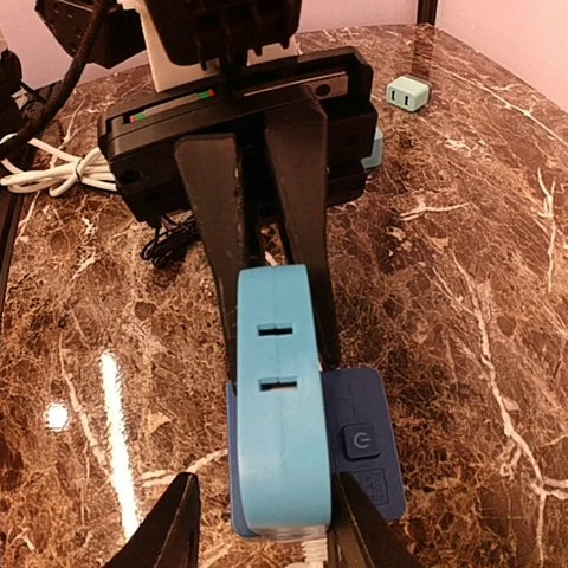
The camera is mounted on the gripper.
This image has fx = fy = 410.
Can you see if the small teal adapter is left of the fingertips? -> no
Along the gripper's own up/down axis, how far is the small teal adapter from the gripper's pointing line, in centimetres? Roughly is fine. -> 11 up
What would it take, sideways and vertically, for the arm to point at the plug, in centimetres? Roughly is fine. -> 0 right and 4 up
